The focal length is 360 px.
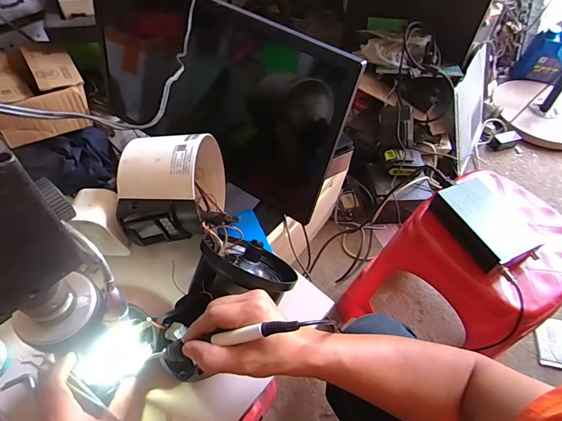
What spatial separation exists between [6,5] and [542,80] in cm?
218.5

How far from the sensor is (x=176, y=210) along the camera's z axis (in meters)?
0.465

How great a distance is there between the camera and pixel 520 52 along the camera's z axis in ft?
6.206

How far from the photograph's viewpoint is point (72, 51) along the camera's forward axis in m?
0.945

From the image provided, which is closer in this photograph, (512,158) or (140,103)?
(140,103)

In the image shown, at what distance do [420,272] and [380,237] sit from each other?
49.7 centimetres

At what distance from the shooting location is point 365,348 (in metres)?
0.409

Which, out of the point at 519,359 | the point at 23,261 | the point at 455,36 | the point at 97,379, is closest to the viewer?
the point at 23,261

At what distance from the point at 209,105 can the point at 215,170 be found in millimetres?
822

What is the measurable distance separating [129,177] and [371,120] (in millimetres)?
884

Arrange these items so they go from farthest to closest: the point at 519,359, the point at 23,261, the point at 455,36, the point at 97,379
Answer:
the point at 455,36
the point at 519,359
the point at 97,379
the point at 23,261

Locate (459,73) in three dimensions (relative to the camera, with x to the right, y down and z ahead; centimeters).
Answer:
(54.6, -41.8, 111.3)

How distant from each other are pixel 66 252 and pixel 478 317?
0.630m

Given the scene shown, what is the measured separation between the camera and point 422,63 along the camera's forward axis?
118.0cm

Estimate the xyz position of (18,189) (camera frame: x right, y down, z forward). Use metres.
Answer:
(-0.116, -0.009, 0.160)

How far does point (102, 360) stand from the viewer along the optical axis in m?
0.464

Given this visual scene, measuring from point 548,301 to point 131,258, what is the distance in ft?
2.119

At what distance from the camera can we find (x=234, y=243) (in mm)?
524

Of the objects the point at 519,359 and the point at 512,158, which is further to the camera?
the point at 512,158

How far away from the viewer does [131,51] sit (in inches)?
39.66

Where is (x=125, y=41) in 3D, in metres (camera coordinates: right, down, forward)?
(-0.427, -0.464, 0.997)

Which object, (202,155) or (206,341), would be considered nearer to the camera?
(206,341)

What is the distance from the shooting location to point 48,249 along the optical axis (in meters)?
0.195
